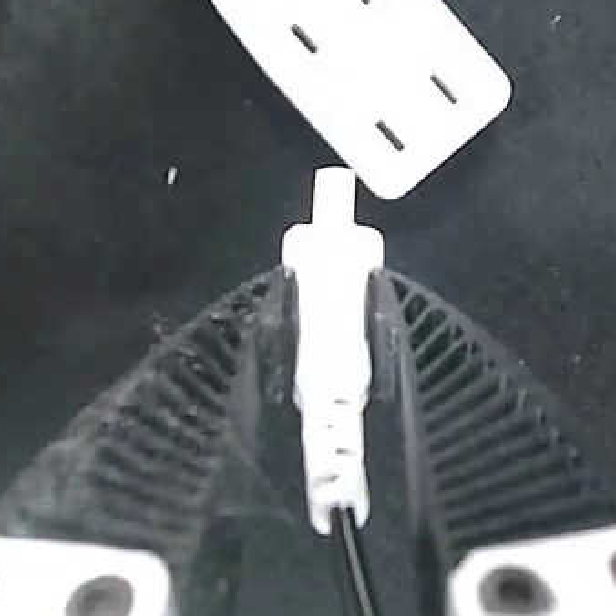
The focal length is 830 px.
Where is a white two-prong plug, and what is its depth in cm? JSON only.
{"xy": [334, 310], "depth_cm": 12.8}
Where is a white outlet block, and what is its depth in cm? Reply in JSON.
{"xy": [359, 35], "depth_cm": 13.5}
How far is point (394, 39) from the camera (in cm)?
13.5
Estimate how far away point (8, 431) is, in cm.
16.9
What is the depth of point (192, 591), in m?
0.078
